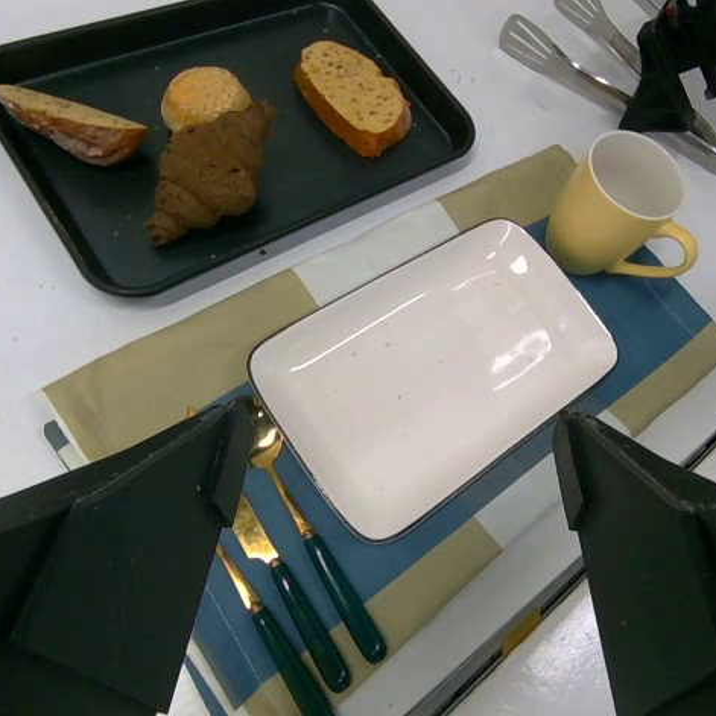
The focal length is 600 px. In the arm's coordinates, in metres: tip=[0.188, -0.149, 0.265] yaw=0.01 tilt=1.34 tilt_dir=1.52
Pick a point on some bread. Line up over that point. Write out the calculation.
Bread: at (356, 101)
Going straight down, the gripper lands at: (314, 553)
Error right in the image ~ 0.001 m
Error up in the image ~ 0.363 m
Image right, in the arm's axes = (cos(yaw), sin(yaw)) = (cos(0.01), sin(0.01)) = (1.000, 0.010)
Image up, in the arm's axes = (-sin(yaw), cos(yaw)) = (-0.010, 1.000)
Move = error right * image right + error up * image up = 0.001 * (1.000, 0.010) + 0.363 * (-0.010, 1.000) = (-0.003, 0.363) m
Goal = tip + move = (0.188, -0.149) + (-0.003, 0.363) = (0.185, 0.214) m
Distance to move = sqrt((-0.003)**2 + 0.363**2) = 0.363 m
Lined up before moving (within 0.02 m)? 0.363 >= 0.02, so no
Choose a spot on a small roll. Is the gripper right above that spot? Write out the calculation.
Small roll: at (201, 93)
Going straight down, the gripper lands at: (314, 553)
Error right in the image ~ -0.117 m
Error up in the image ~ 0.321 m
Image right, in the arm's axes = (cos(yaw), sin(yaw)) = (cos(0.01), sin(0.01)) = (1.000, 0.010)
Image up, in the arm's axes = (-sin(yaw), cos(yaw)) = (-0.010, 1.000)
Move = error right * image right + error up * image up = -0.117 * (1.000, 0.010) + 0.321 * (-0.010, 1.000) = (-0.120, 0.320) m
Goal = tip + move = (0.188, -0.149) + (-0.120, 0.320) = (0.068, 0.171) m
Distance to move = sqrt((-0.120)**2 + 0.320**2) = 0.342 m
Lined up (within 0.02 m)? 0.342 >= 0.02, so no
